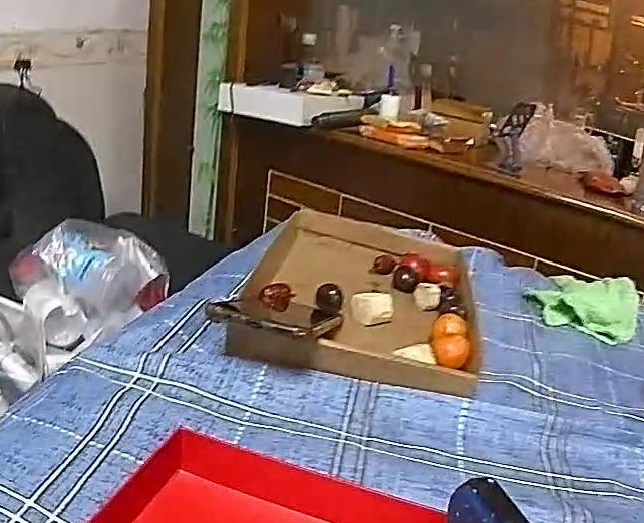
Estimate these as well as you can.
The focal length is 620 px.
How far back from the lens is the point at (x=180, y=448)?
34.6 cm
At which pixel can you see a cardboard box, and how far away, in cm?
(x=306, y=247), 73.4 cm
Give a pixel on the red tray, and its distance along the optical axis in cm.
(x=206, y=483), 34.6 cm
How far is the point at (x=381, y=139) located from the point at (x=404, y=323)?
57.8 cm
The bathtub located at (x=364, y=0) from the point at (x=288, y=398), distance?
The camera can't see the bathtub from here.
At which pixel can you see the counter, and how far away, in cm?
(x=607, y=433), 44.3 cm
